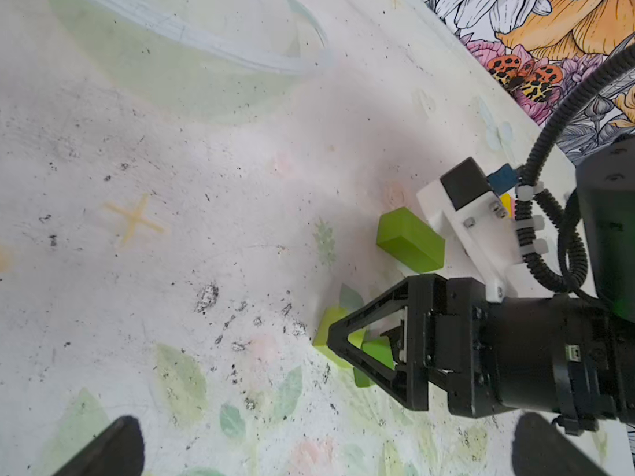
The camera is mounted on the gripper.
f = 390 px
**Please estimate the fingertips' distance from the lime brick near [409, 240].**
25.1 cm

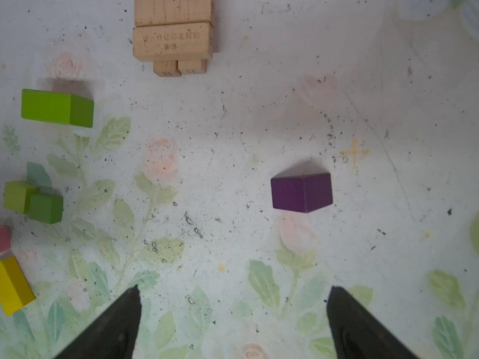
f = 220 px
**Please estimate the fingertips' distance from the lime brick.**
25.0 cm

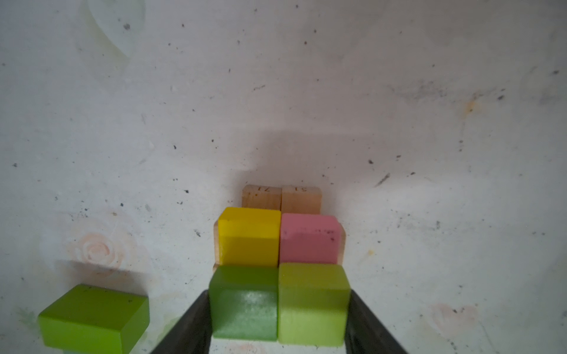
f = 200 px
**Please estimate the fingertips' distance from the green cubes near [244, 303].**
1.6 cm

